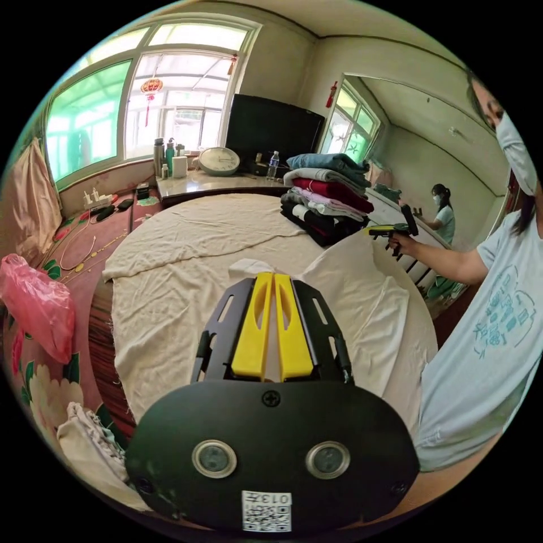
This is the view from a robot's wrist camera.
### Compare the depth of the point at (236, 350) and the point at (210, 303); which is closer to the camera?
the point at (236, 350)

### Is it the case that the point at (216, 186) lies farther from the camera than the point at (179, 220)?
yes

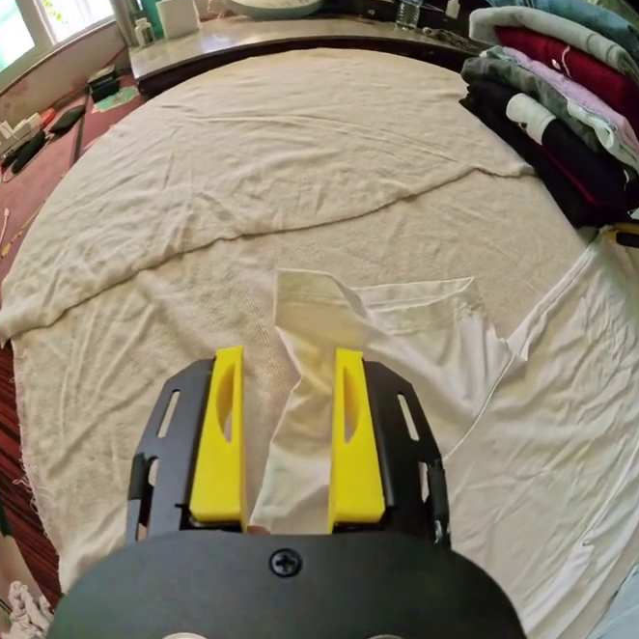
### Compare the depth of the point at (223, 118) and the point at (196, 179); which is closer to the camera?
the point at (196, 179)

